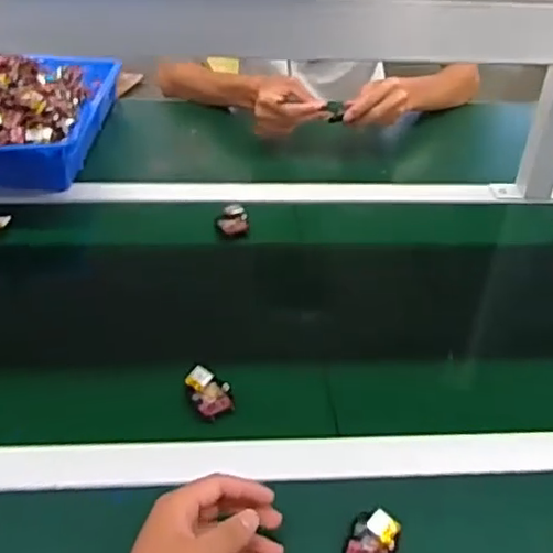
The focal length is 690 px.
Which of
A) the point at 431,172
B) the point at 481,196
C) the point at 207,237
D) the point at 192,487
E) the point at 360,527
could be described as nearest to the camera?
the point at 192,487

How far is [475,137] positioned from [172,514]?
3.136 ft

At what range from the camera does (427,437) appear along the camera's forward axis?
0.63 m

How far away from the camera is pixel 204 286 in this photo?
88.0 cm

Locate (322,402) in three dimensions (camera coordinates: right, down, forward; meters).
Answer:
(0.043, 0.116, 0.667)

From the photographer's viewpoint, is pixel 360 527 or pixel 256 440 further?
pixel 256 440

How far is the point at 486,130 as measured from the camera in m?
1.22

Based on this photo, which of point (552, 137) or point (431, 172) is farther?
point (431, 172)

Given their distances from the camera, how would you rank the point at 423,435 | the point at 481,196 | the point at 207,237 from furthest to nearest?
the point at 481,196 > the point at 207,237 > the point at 423,435

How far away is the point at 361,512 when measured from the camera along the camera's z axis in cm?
57.2

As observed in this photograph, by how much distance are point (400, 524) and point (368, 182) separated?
59.8 cm

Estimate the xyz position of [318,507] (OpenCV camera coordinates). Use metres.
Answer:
(0.033, 0.181, 0.573)

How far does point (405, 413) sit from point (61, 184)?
1.735 ft

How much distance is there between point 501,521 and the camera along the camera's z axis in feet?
1.86

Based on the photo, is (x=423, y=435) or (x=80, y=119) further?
(x=80, y=119)

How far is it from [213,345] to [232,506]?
14.20 inches

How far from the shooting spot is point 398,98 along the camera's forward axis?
98.4 cm

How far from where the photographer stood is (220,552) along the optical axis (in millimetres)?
494

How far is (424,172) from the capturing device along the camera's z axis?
1313mm

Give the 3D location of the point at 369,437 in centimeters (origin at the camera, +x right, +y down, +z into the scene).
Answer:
(8.3, 14.1, 63.7)

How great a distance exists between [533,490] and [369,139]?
2.312 feet

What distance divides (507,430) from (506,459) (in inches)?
1.17

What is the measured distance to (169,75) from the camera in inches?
44.26
